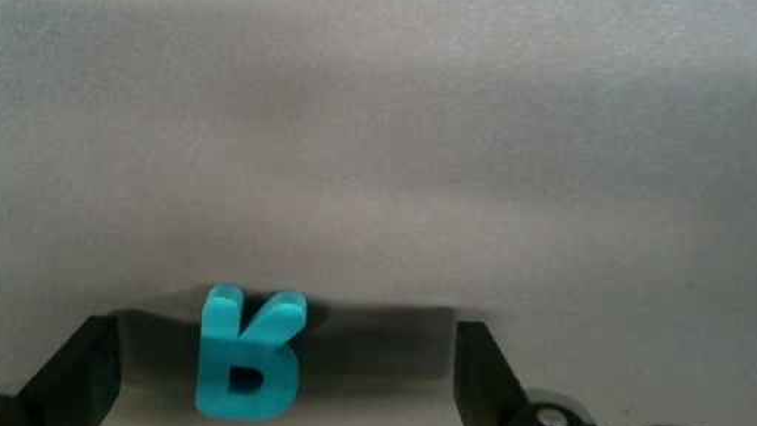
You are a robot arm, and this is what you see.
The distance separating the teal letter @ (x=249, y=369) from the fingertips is 19 millimeters.
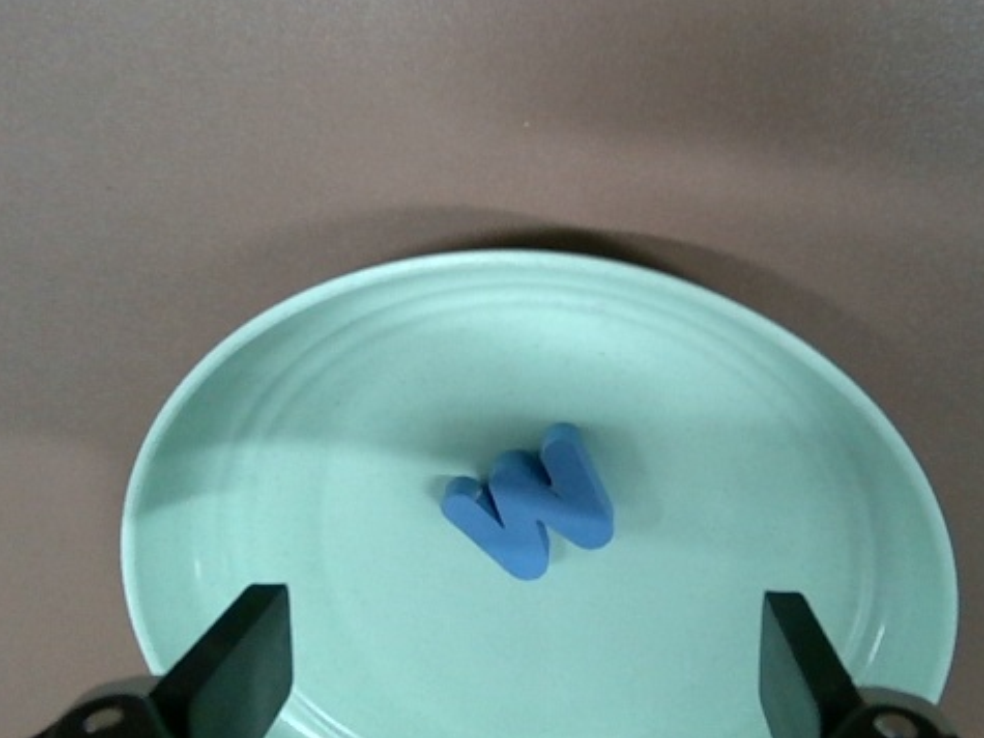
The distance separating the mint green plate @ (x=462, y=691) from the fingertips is 85 millimeters.
